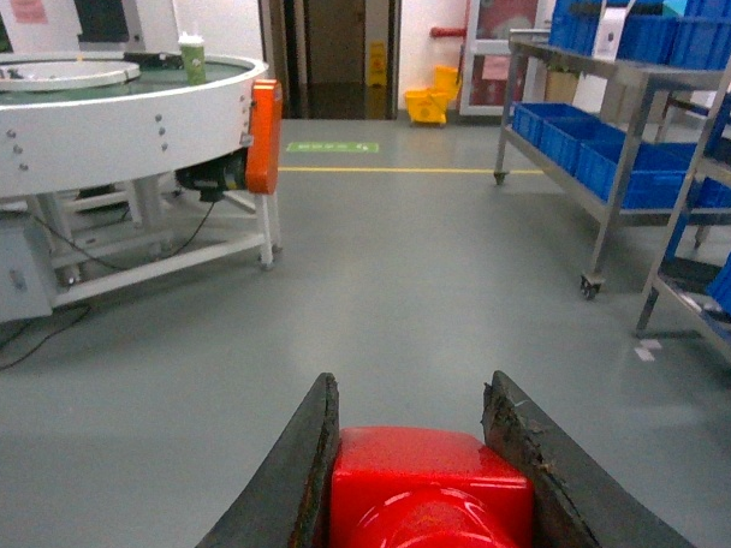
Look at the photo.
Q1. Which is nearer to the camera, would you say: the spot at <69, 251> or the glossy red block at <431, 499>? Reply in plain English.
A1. Looking at the spot at <69, 251> and the glossy red block at <431, 499>, the camera sits closer to the glossy red block at <431, 499>.

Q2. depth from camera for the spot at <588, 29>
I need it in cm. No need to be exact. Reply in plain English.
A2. From the lens, the spot at <588, 29> is about 233 centimeters away.

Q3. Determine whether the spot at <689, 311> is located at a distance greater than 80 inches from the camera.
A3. no

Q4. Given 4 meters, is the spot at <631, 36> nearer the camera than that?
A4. yes

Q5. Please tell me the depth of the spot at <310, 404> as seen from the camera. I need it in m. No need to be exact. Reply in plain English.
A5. The camera sees the spot at <310, 404> at a depth of 0.08 meters.

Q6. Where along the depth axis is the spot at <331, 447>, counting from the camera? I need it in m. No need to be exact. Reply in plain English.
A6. The z-distance from the camera to the spot at <331, 447> is 0.08 meters.

